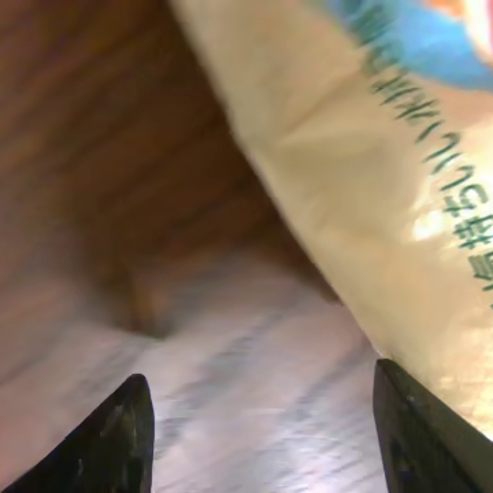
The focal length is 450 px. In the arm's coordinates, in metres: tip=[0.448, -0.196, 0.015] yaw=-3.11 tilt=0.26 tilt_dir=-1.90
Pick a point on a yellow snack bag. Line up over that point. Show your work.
Yellow snack bag: pixel (473, 163)
Where the gripper would land: (240, 356)
Error right in the image ~ 0.038 m
Error up in the image ~ 0.052 m
Image right, in the arm's axes = (cos(yaw), sin(yaw)) = (cos(-3.11), sin(-3.11)) = (-1.000, -0.032)
Image up, in the arm's axes = (-sin(yaw), cos(yaw)) = (0.032, -1.000)
Move = error right * image right + error up * image up = 0.038 * (-1.000, -0.032) + 0.052 * (0.032, -1.000) = (-0.036, -0.053) m
Target = tip + move = (0.448, -0.196) + (-0.036, -0.053) = (0.412, -0.249) m
Distance to move = sqrt((-0.036)**2 + (-0.053)**2) = 0.064 m
Already lined up (within 0.02 m)? 0.064 >= 0.02, so no
